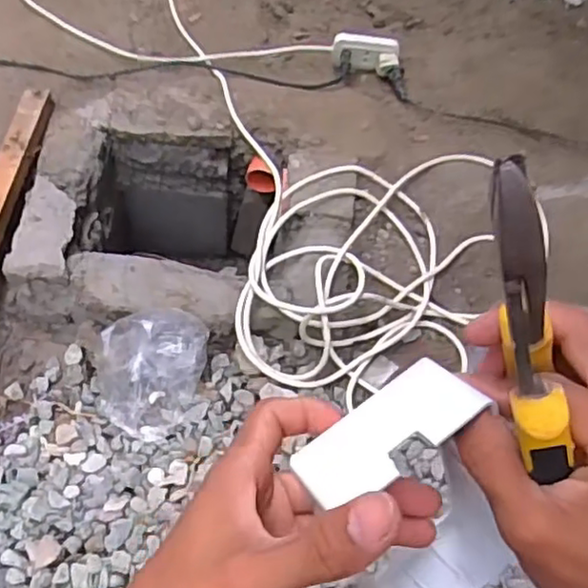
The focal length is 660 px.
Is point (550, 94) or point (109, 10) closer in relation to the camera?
point (550, 94)

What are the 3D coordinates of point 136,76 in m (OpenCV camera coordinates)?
(-0.284, -0.391, 1.203)

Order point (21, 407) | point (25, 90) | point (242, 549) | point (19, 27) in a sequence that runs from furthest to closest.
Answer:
point (19, 27)
point (25, 90)
point (21, 407)
point (242, 549)

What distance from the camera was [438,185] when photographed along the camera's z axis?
1087mm

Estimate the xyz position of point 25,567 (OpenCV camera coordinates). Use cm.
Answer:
(-30.5, 31.0, 72.9)

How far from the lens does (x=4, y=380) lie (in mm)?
915

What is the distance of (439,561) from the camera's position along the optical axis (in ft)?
1.08

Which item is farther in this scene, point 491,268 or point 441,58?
point 441,58

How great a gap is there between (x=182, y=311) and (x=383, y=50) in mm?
628

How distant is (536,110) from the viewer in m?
1.17

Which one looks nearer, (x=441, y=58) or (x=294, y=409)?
(x=294, y=409)

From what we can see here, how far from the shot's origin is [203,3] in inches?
51.63

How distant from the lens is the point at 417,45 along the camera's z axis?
4.144 feet

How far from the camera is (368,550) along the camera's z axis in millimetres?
210

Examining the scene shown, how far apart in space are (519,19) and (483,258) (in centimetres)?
57.1

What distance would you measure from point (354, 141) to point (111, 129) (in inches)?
15.45

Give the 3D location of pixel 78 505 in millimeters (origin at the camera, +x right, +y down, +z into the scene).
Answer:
(-263, 258, 788)

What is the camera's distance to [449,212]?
3.420 ft

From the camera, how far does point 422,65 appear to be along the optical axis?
1.23m

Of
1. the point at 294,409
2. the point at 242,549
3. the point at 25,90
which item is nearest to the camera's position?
the point at 242,549

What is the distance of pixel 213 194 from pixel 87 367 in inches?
15.85

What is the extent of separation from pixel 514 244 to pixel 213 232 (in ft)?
3.56

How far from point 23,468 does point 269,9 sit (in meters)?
0.97
